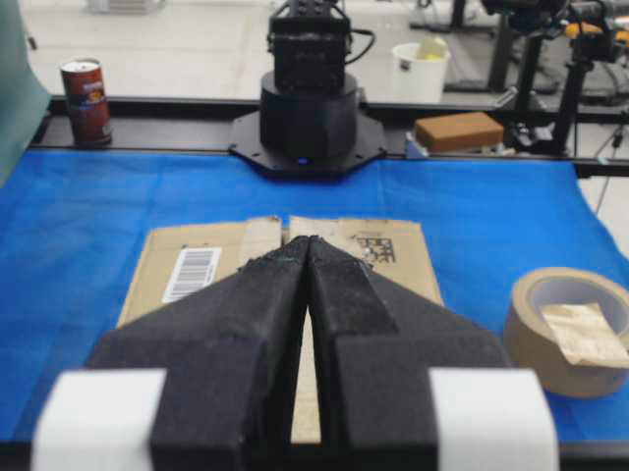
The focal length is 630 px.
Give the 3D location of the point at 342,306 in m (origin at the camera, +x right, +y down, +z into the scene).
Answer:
(0.006, 0.011, 0.092)

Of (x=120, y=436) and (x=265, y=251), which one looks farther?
(x=265, y=251)

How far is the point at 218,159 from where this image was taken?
2.698 ft

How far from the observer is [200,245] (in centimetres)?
46.5

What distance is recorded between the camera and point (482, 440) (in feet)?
0.21

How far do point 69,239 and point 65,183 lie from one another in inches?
5.10

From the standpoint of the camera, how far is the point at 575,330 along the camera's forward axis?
482 mm

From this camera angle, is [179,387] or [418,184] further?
[418,184]

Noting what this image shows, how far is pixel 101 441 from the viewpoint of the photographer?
0.06 metres

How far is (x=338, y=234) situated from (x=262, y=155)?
13.17 inches

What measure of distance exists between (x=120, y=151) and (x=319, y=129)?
0.911ft

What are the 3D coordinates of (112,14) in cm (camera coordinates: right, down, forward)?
(-113.3, -128.8, 369.6)

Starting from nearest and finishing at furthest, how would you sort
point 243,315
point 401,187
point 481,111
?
point 243,315
point 401,187
point 481,111

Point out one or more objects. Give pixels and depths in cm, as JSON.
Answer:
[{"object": "box", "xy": [187, 265], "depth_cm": 44.6}, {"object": "brown block", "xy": [473, 130], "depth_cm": 85.2}, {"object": "can", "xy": [86, 97], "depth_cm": 84.8}]

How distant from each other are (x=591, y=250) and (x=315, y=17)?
0.41 meters

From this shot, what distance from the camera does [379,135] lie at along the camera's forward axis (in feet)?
2.76

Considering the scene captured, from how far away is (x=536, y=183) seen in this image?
0.78 meters

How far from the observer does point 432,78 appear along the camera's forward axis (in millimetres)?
2696
